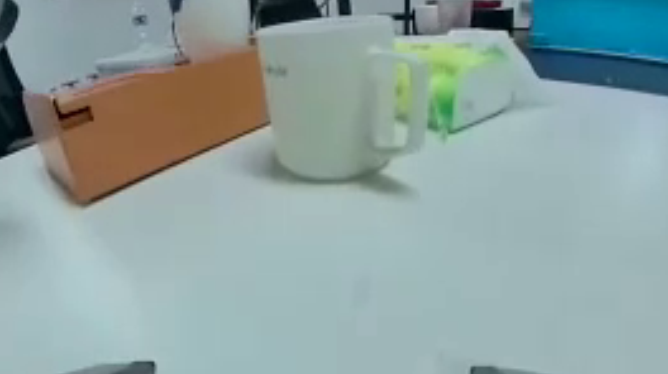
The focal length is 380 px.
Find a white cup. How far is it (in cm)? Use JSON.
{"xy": [327, 72], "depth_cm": 21.4}
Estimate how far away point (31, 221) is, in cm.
25.7
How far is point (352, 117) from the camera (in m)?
0.23
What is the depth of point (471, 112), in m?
0.31
